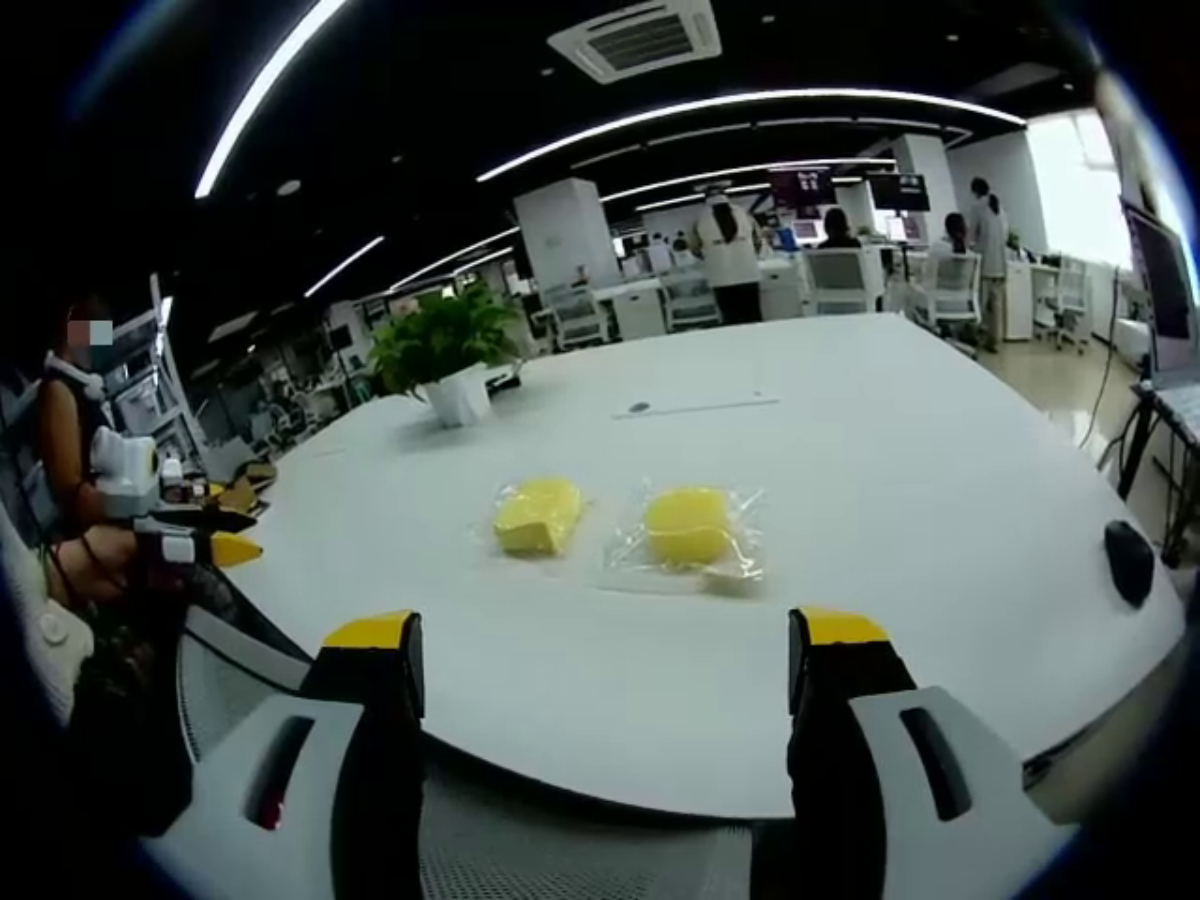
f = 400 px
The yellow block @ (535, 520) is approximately 9.3 centimeters in width.
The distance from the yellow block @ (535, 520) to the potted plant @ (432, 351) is 58.5 centimeters.
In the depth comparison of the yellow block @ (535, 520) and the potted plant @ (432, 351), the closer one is the yellow block.
